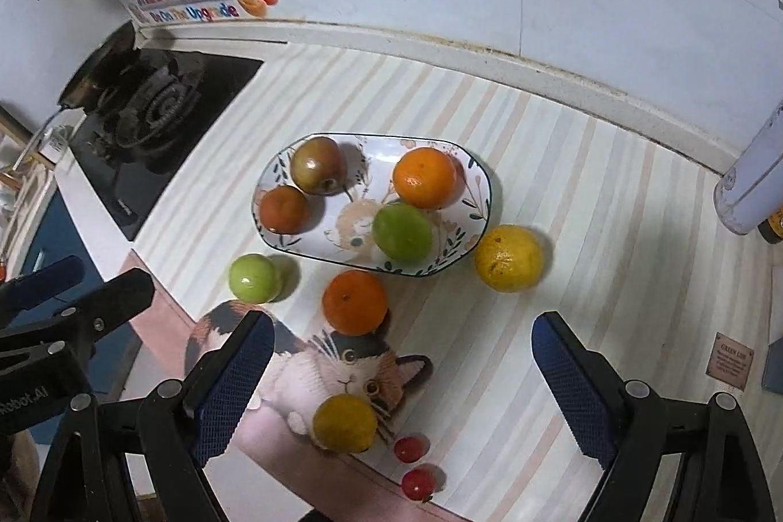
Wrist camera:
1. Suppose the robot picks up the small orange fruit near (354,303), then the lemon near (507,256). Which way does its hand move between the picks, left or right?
right
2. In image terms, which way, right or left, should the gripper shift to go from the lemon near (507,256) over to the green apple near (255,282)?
left
